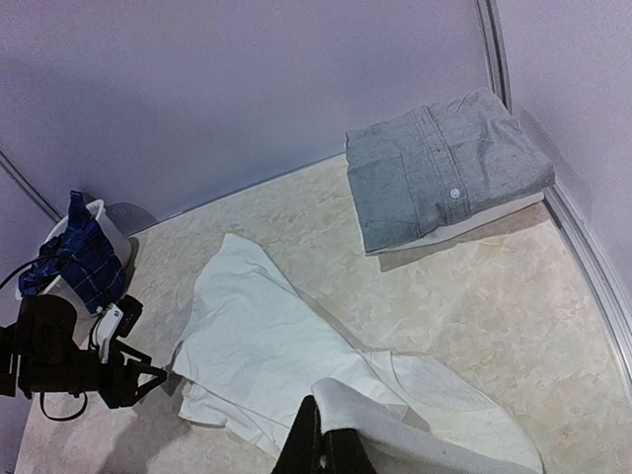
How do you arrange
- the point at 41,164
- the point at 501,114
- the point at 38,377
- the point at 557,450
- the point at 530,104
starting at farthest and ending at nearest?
the point at 41,164, the point at 530,104, the point at 501,114, the point at 38,377, the point at 557,450

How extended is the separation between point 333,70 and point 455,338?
18.84 inches

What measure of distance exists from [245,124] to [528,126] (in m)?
0.537

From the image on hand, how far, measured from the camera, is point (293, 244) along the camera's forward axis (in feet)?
1.772

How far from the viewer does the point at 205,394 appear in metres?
0.393

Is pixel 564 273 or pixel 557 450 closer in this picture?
pixel 557 450

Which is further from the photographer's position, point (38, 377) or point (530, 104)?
point (530, 104)

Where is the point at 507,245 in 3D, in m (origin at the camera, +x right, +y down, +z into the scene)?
(0.239, 0.012, 0.380)

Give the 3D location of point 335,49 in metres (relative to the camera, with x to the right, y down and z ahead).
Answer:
(0.031, -0.323, 0.526)

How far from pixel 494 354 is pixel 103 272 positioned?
2.325ft

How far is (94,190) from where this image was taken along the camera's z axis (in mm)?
759

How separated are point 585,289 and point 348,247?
326 mm

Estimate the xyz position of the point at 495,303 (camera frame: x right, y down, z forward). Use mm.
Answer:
(201, 77, 340)

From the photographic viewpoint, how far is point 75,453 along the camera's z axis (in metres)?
0.412

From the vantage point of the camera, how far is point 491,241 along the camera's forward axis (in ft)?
1.293

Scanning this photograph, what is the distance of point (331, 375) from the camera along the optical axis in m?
0.339

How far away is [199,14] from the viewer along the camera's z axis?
0.472 m

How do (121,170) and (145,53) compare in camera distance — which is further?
(121,170)

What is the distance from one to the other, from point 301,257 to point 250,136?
298 mm

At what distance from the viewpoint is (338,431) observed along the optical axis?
0.232 ft

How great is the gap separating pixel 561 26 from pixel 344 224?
421 millimetres

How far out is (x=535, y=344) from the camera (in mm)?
289

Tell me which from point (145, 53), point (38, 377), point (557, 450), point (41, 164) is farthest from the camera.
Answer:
point (41, 164)
